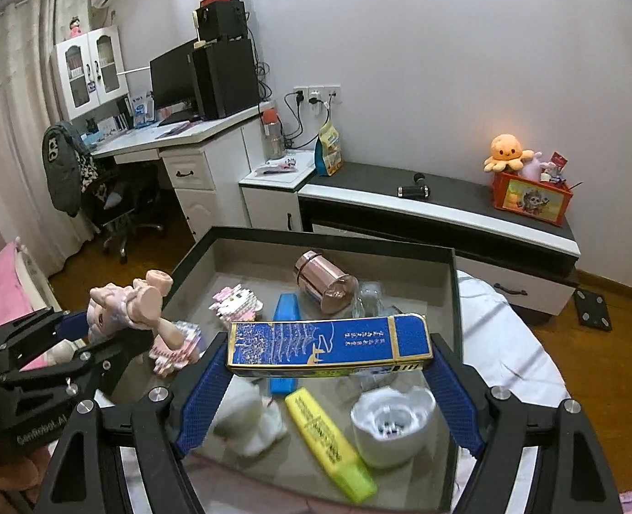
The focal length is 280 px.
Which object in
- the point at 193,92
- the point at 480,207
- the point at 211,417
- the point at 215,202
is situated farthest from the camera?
the point at 193,92

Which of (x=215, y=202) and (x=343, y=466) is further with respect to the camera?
(x=215, y=202)

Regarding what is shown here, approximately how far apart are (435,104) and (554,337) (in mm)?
1148

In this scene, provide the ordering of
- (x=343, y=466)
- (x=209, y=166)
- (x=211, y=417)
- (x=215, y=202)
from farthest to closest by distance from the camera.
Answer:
1. (x=215, y=202)
2. (x=209, y=166)
3. (x=343, y=466)
4. (x=211, y=417)

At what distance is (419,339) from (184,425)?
8.6cm

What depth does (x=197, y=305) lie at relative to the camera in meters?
0.306

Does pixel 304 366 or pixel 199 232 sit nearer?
pixel 304 366

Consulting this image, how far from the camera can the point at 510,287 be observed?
0.926 m

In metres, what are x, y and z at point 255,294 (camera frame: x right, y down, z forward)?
(-0.068, 0.042, 0.312)

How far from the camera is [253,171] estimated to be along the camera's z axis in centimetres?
130.8

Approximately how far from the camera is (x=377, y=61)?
38.41 inches

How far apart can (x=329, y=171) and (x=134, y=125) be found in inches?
69.13

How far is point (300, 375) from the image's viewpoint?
0.337 ft

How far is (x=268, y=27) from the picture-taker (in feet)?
3.381

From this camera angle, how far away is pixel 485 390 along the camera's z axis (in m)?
0.069

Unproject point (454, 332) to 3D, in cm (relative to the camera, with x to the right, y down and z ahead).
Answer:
(11.1, 6.0, 20.2)

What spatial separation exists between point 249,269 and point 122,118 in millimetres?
2459

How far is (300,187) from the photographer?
1172mm

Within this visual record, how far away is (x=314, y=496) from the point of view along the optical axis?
15.0 cm

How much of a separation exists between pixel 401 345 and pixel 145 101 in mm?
2378

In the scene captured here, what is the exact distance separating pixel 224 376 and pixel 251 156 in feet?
4.343

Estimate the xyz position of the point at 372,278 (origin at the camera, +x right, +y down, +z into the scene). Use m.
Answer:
(0.061, 0.023, 0.302)

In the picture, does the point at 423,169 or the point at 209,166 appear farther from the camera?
the point at 423,169
